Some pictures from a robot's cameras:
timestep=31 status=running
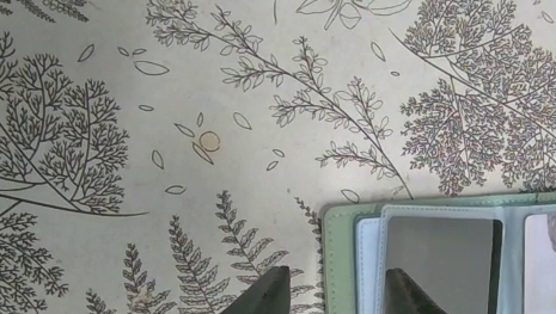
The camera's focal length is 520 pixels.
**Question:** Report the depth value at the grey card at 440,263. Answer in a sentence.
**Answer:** The grey card at 440,263 sits about 0.203 metres away.

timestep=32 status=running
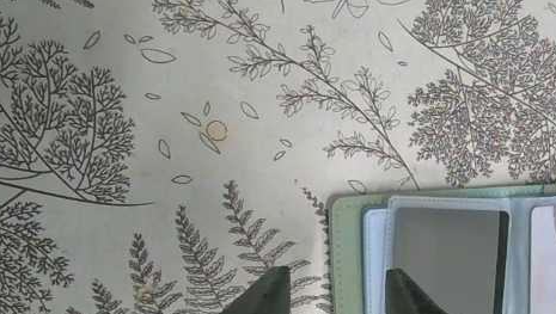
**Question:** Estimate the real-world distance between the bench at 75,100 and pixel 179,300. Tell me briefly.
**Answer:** Roughly 0.076 metres in a straight line.

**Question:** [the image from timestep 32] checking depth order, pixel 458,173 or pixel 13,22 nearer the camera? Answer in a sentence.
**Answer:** Pretty sure it's pixel 13,22.

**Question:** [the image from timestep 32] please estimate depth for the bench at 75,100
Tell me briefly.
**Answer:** Estimated at 0.182 metres.

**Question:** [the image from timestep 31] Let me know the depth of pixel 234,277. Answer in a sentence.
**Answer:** It's roughly 0.194 metres from the lens.

